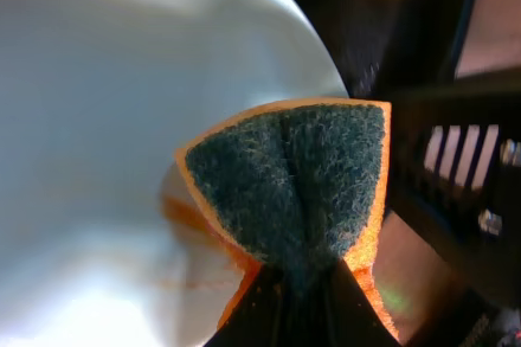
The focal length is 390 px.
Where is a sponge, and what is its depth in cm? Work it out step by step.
Pixel: (284, 168)
Edges: (203, 213), (382, 212)
Size in the image = sqrt((382 - 203)^2 + (213 - 212)^2) = 179 px
Physical size ≈ 4.1 cm
Distance = focal length * physical size / size in the image = 390 * 4.1 / 179 = 8.9 cm
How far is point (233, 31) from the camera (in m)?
0.115
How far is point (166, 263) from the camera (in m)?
0.113
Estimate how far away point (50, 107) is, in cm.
9.1
